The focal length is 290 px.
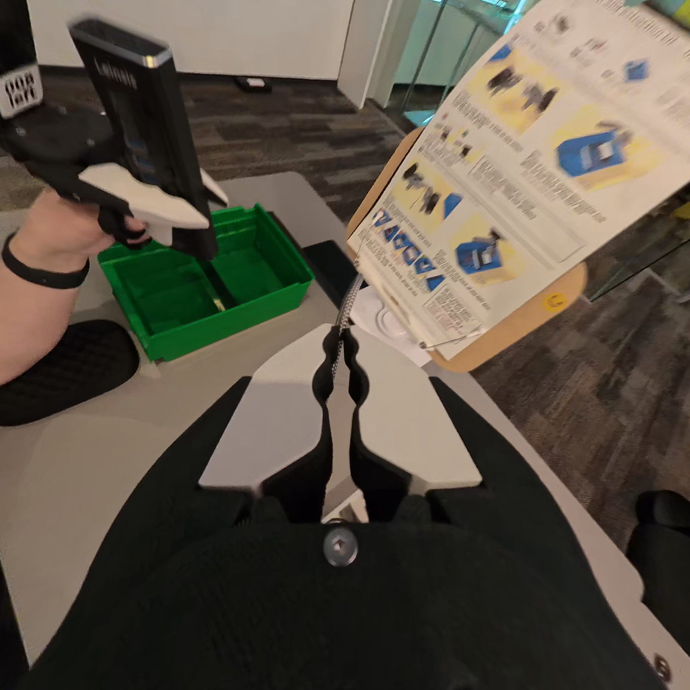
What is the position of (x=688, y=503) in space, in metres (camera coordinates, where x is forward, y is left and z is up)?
(1.459, -1.729, -0.798)

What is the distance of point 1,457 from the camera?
37.4 cm

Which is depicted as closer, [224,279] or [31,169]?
[31,169]

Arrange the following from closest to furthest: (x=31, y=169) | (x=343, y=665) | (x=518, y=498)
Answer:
(x=343, y=665)
(x=518, y=498)
(x=31, y=169)

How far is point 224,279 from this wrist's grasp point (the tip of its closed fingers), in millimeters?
529

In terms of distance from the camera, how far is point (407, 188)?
45.8cm

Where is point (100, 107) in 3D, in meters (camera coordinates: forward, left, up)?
(1.822, 1.537, 1.497)

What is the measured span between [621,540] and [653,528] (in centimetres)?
65.6

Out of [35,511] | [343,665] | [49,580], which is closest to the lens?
[343,665]

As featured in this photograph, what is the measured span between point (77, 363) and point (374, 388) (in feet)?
1.75

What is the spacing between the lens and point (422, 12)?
2869mm

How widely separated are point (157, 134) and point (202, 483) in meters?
0.24

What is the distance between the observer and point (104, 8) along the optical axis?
1.76 m

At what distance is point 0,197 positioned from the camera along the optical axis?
1.32 meters

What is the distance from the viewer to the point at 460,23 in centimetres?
321.4

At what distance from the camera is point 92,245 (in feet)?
0.95

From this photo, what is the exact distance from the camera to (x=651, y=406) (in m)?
1.88

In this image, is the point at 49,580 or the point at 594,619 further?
the point at 49,580

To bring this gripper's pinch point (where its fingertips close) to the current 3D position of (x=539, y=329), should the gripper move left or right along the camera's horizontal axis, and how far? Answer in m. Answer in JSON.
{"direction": "right", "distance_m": 1.318}

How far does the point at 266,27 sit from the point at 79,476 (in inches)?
130.17

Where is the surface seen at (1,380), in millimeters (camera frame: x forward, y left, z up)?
(381, 452, -46)

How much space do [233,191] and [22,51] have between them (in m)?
0.57

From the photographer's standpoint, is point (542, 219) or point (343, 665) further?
point (542, 219)

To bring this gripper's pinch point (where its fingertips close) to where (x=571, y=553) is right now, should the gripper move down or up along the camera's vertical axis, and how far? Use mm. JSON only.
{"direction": "down", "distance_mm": 45}

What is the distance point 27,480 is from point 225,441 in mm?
501

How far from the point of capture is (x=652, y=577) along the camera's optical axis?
2.663ft

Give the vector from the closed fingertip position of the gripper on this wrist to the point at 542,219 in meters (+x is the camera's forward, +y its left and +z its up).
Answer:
(0.214, -0.247, 0.149)
